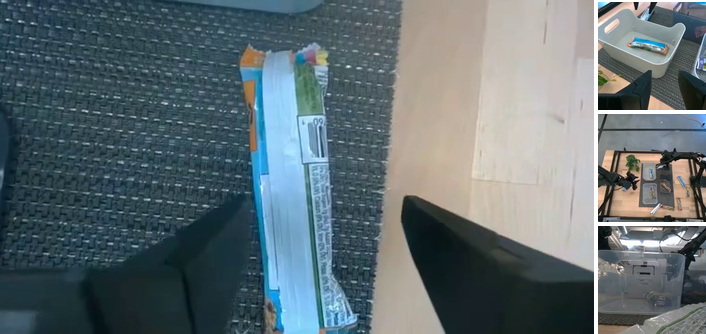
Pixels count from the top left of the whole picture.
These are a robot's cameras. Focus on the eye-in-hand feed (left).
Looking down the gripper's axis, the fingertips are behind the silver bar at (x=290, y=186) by 1.1 cm.
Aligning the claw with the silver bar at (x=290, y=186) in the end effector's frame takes 1.3 cm left and 0.7 cm up.
